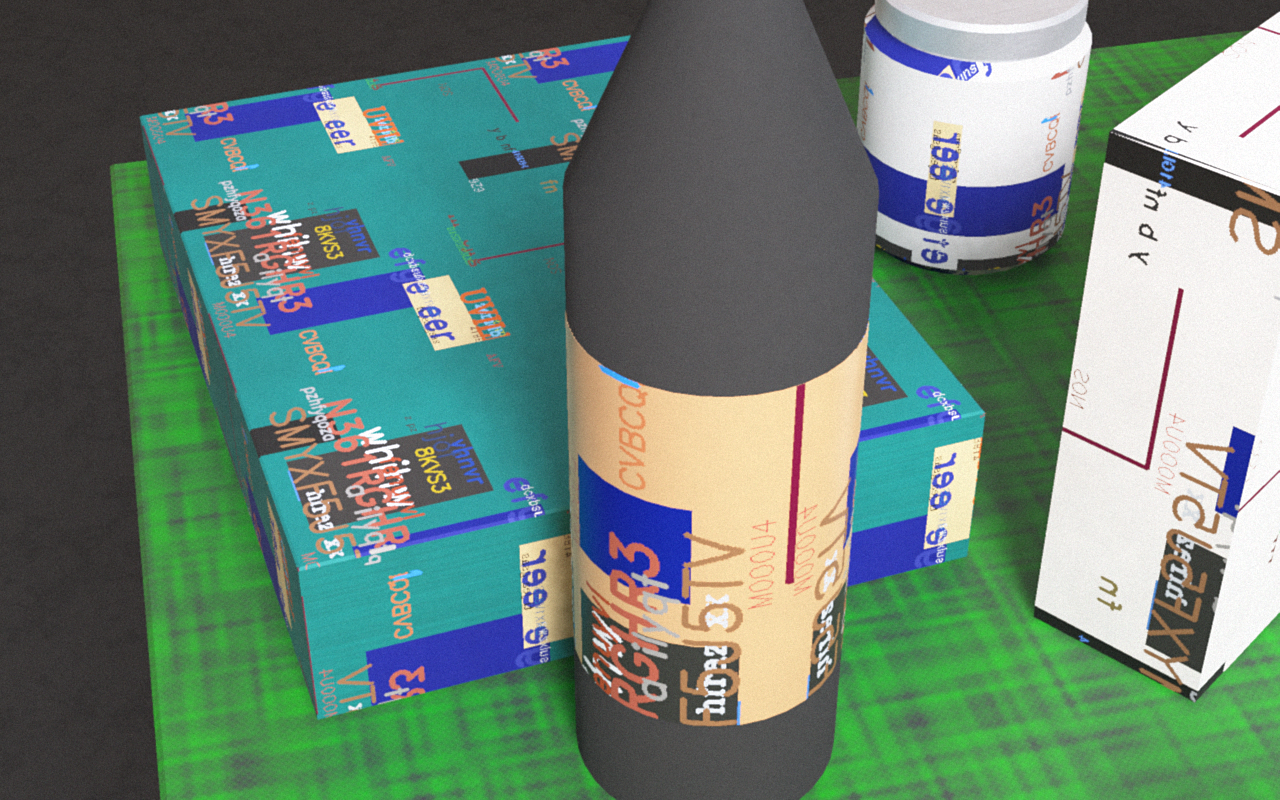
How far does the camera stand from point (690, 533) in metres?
0.51

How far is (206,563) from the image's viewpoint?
663 millimetres

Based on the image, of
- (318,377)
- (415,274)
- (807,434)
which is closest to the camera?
(807,434)

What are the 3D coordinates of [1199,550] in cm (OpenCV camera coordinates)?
(15.9, 4.3, 58.4)

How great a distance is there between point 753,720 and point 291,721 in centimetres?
14.5

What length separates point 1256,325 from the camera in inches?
21.09

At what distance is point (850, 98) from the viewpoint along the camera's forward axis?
3.006 feet

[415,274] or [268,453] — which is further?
[415,274]

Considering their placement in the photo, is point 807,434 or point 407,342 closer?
point 807,434

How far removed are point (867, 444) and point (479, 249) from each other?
0.534 feet

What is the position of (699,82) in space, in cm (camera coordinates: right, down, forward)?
(1.3, -7.0, 45.4)

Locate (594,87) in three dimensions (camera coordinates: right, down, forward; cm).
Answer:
(-1.8, -12.2, 79.8)

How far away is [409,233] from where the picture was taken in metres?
0.71

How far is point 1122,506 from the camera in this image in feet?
1.96

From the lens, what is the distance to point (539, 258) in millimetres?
699

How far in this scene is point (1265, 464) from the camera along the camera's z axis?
22.41 inches

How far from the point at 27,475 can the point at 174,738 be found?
149.9 cm

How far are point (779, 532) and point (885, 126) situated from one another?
0.30 meters

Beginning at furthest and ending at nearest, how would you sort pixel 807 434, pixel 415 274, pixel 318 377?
pixel 415 274, pixel 318 377, pixel 807 434

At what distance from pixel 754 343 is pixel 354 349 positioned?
215 millimetres

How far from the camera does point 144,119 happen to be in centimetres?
77.7

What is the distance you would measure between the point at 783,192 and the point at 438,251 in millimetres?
262
